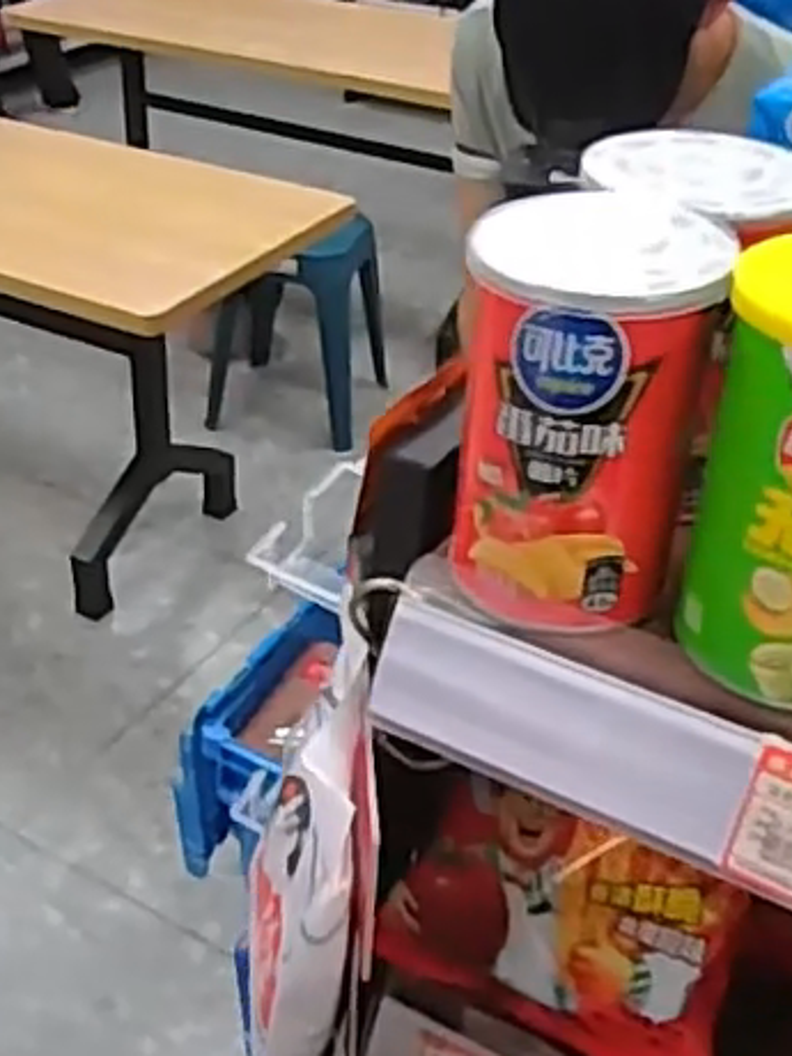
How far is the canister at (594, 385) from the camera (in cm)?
37.2
